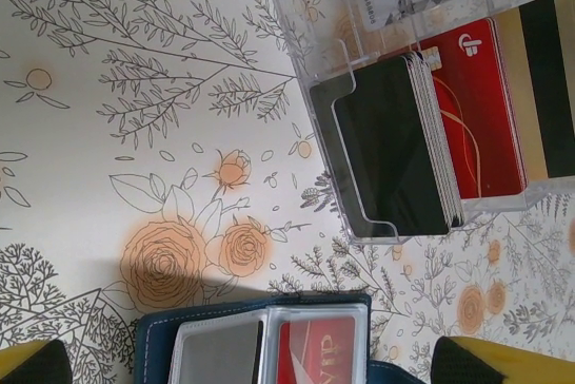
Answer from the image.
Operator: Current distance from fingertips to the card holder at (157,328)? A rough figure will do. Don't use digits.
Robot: sixty-six millimetres
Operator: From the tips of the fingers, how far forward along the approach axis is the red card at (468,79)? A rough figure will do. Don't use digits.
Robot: one hundred thirty-two millimetres
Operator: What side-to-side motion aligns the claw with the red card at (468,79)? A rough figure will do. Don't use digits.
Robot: right by one hundred six millimetres
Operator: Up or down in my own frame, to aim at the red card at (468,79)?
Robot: up
